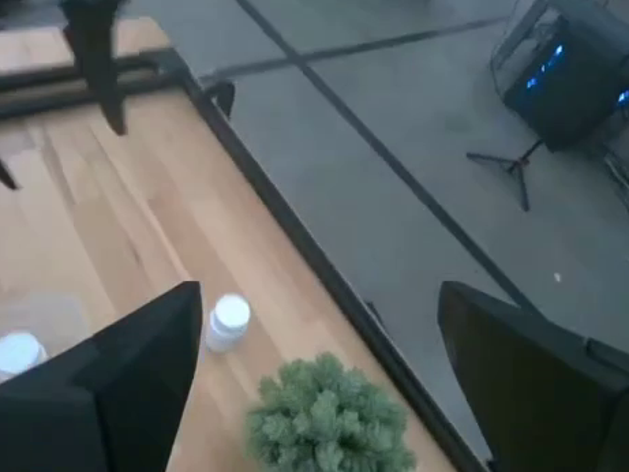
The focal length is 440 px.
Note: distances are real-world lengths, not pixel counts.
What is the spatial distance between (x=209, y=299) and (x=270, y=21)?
7.665ft

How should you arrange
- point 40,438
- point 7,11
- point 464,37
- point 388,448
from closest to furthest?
point 40,438, point 7,11, point 388,448, point 464,37

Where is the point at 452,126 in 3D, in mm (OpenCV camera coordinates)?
(737, -595, 2457)

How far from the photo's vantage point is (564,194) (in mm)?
2441

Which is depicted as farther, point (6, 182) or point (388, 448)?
point (388, 448)

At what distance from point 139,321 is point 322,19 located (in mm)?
2879

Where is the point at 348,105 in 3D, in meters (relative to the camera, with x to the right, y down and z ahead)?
(0.167, -0.661, 2.256)

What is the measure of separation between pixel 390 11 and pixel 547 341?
3.31 m

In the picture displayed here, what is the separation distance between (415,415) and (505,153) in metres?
2.25

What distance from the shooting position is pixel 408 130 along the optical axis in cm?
230.5

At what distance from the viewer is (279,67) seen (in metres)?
2.24

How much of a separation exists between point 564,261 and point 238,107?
1658 mm

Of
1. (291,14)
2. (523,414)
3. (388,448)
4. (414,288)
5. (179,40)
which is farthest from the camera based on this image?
(291,14)

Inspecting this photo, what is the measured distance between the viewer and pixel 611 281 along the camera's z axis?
85.46 inches

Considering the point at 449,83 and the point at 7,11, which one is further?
the point at 449,83

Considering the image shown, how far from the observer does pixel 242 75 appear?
2115mm

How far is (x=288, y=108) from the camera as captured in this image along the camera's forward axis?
209.1cm

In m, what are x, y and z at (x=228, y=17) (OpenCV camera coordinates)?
(-0.475, -1.205, 2.366)

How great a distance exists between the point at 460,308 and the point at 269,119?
6.567ft

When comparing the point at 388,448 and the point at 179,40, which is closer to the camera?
the point at 388,448

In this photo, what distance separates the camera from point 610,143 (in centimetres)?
279.1

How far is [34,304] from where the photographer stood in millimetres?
442

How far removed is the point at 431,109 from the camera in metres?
2.49
